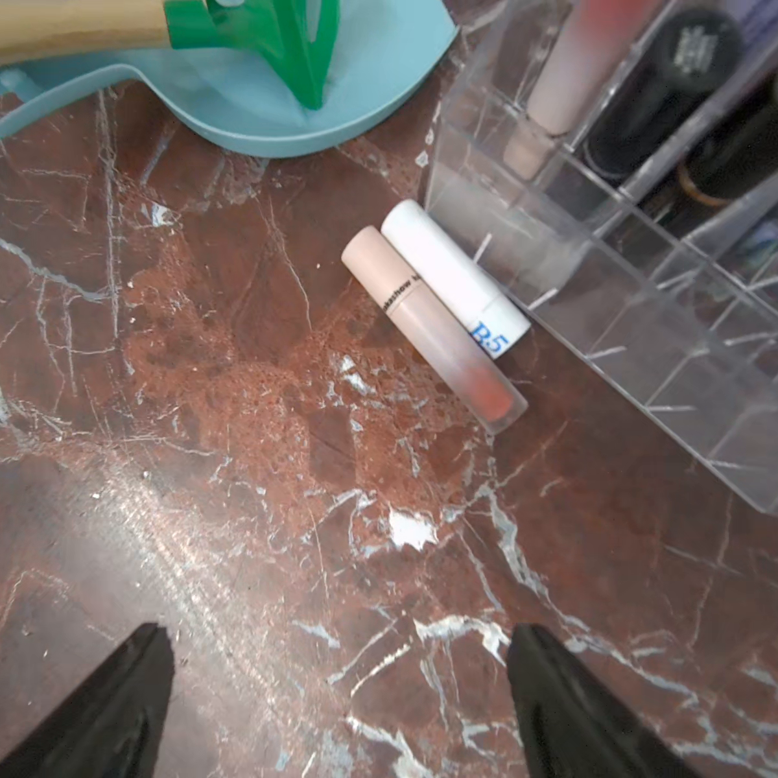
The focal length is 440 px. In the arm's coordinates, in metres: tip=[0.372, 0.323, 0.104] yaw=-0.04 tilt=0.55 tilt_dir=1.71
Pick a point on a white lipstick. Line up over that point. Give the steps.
White lipstick: pixel (454, 277)
Going straight down, the gripper lands at: (362, 536)
Gap right in the picture ≈ 0.036 m
Gap up in the picture ≈ 0.099 m
Picture right, in the arm's axes = (cos(yaw), sin(yaw)) = (cos(-0.04), sin(-0.04)) = (0.999, -0.040)
Picture up, in the arm's axes = (-sin(yaw), cos(yaw)) = (0.040, 0.999)
Move = gap right × picture right + gap up × picture up = 0.036 × (0.999, -0.040) + 0.099 × (0.040, 0.999) = (0.040, 0.097) m
New position = tip + move = (0.372, 0.323) + (0.040, 0.097) = (0.412, 0.420) m
Distance to move = √(0.040² + 0.097²) = 0.105 m
Lined up to begin with (within 0.02 m)? 0.105 ≥ 0.02, so no
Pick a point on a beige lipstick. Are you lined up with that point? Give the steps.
Beige lipstick: pixel (432, 324)
Going straight down, the gripper lands at: (362, 536)
Gap right in the picture ≈ 0.028 m
Gap up in the picture ≈ 0.081 m
Picture right, in the arm's axes = (cos(yaw), sin(yaw)) = (cos(-0.04), sin(-0.04)) = (0.999, -0.040)
Picture up, in the arm's axes = (-sin(yaw), cos(yaw)) = (0.040, 0.999)
Move = gap right × picture right + gap up × picture up = 0.028 × (0.999, -0.040) + 0.081 × (0.040, 0.999) = (0.031, 0.080) m
New position = tip + move = (0.372, 0.323) + (0.031, 0.080) = (0.403, 0.403) m
Distance to move = √(0.031² + 0.080²) = 0.086 m
Lined up (within 0.02 m)? 0.086 ≥ 0.02, so no
